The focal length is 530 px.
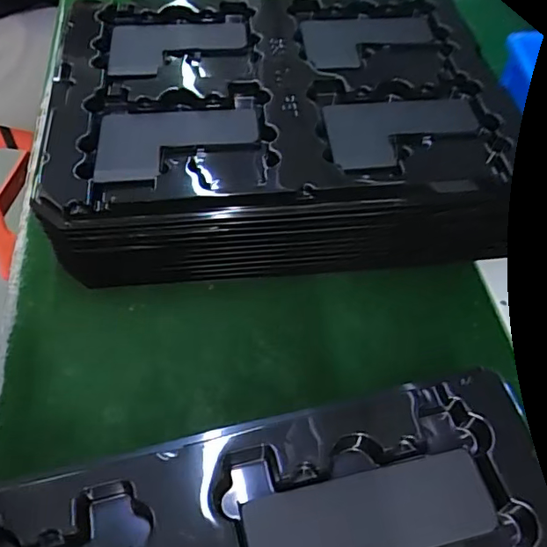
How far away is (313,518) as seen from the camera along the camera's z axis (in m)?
0.202

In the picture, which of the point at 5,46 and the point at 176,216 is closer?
the point at 176,216

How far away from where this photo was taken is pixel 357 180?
29.5cm

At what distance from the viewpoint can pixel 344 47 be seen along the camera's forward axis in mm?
372

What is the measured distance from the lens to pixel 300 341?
311mm

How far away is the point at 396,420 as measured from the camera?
0.753 feet

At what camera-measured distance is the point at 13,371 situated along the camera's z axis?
0.295m

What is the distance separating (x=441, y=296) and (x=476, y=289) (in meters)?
0.024

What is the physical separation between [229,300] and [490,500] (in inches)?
7.13

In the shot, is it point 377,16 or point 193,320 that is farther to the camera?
point 377,16

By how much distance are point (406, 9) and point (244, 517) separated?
38.7 centimetres

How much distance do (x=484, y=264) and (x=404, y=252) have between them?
0.193 ft

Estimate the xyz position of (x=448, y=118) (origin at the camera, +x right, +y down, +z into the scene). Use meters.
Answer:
(0.112, -0.100, 0.339)

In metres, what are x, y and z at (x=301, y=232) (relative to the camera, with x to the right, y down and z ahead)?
(0.016, -0.024, 0.309)

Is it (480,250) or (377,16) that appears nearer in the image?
(480,250)

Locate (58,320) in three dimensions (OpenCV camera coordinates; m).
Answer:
(-0.128, 0.028, 0.314)

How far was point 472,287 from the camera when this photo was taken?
343 millimetres

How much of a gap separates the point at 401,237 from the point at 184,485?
0.196 m

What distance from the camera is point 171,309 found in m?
0.323

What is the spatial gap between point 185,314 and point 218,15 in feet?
0.746

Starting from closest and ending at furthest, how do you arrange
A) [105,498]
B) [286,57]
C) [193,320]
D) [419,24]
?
[105,498] → [193,320] → [286,57] → [419,24]

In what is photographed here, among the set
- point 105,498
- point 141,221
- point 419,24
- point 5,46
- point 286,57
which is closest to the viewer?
point 105,498

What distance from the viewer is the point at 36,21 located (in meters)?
0.695
